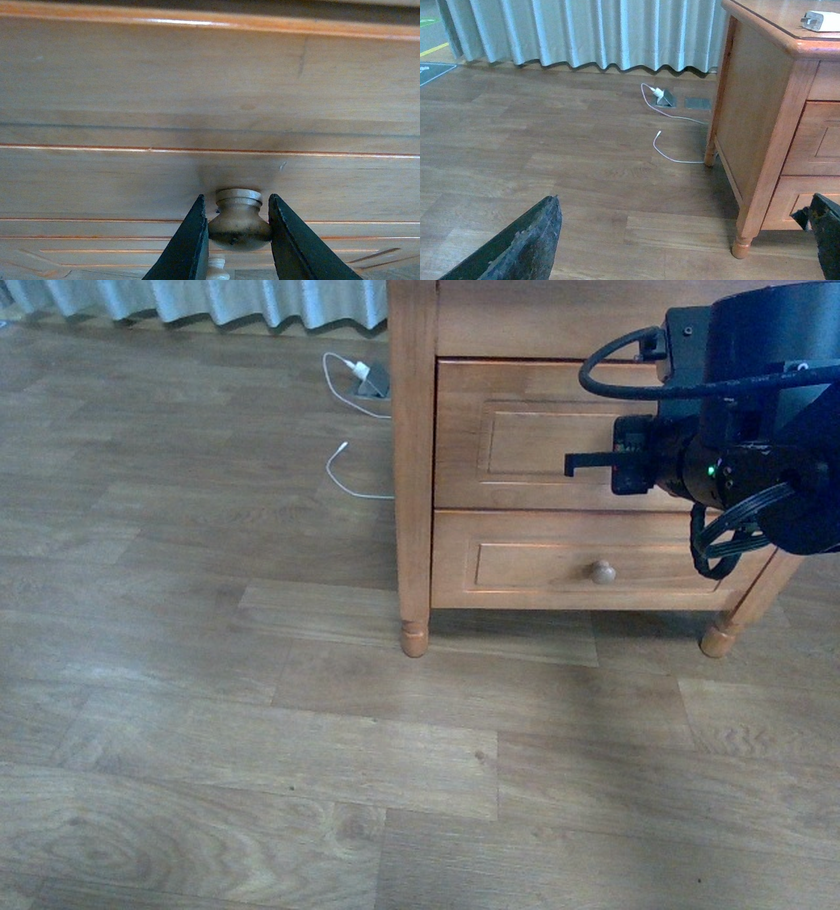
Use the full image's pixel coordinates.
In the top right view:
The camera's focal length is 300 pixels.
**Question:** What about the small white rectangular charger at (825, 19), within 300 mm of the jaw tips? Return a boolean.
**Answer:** False

